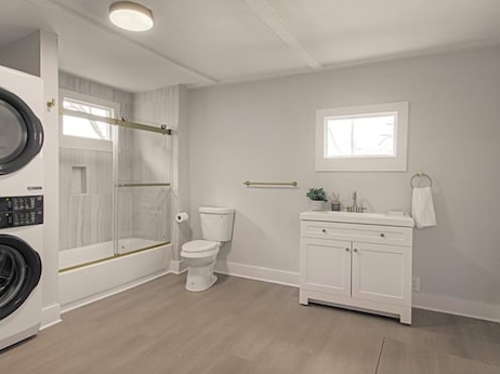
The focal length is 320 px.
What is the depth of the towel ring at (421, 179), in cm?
299.6
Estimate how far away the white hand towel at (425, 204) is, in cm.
282.4
